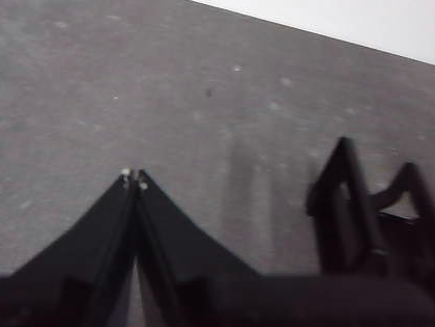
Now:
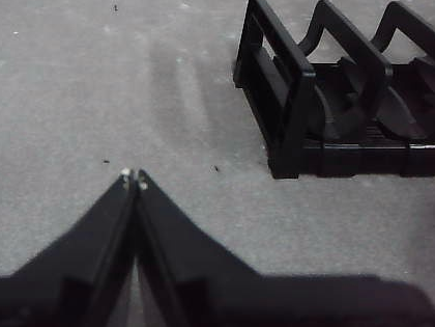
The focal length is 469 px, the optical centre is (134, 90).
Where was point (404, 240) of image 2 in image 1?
out of view
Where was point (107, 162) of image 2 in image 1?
hidden
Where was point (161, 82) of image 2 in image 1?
[235, 187]
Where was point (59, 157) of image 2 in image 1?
hidden
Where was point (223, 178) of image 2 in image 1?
hidden
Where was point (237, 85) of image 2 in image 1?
[308, 212]
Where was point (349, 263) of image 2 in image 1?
out of view
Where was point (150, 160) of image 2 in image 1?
hidden
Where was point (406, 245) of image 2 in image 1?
out of view
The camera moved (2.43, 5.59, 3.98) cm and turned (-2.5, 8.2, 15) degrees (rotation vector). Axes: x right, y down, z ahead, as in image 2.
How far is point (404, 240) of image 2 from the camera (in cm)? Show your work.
Match in image 1: out of view, so can't triangulate
Depth ≈ 26.5 cm
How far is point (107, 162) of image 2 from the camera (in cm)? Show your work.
Match in image 1: hidden, so can't triangulate
Depth ≈ 30.6 cm
